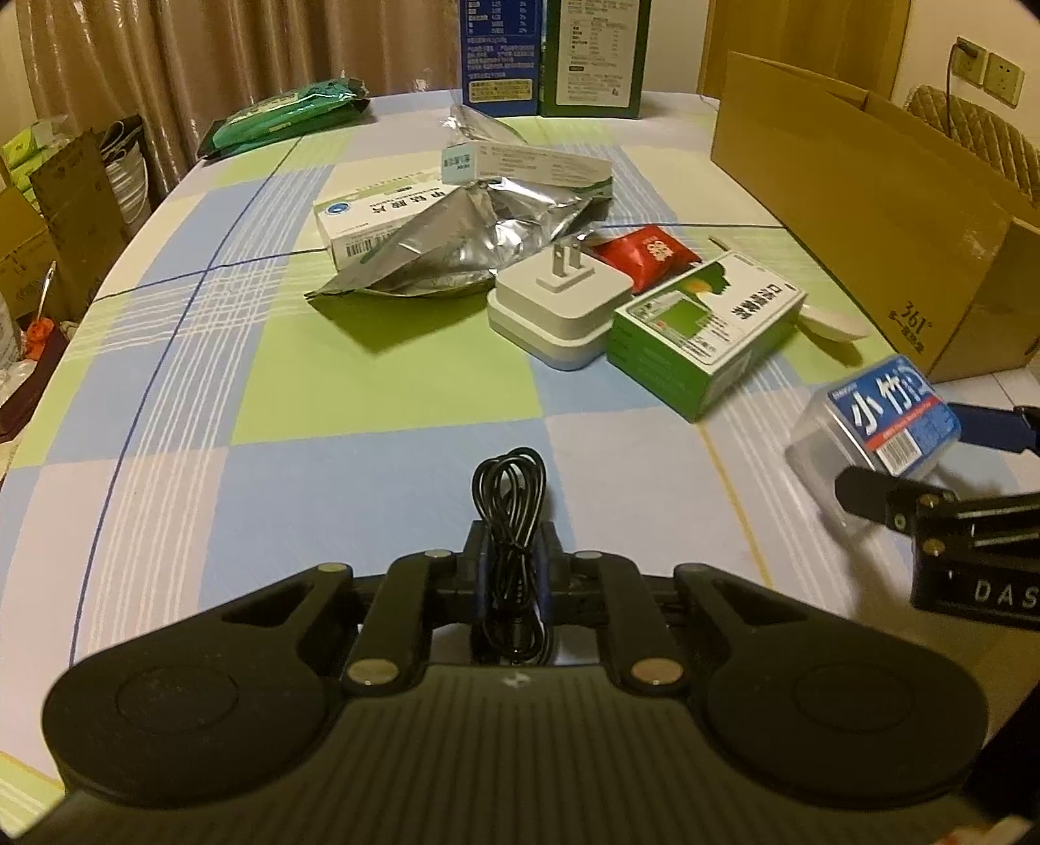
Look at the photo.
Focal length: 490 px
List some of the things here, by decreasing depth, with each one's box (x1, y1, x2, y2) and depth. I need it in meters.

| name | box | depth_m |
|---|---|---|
| green plastic packet | [198, 78, 369, 159] | 0.457 |
| dark green box | [540, 0, 651, 118] | 0.438 |
| blue box | [460, 0, 542, 117] | 0.419 |
| green white box | [314, 168, 456, 270] | 0.280 |
| red snack packet | [592, 225, 701, 294] | 0.275 |
| green white box | [441, 142, 612, 188] | 0.265 |
| silver foil bag | [306, 178, 610, 300] | 0.247 |
| white power adapter | [488, 244, 632, 370] | 0.220 |
| green white box | [607, 252, 805, 420] | 0.201 |

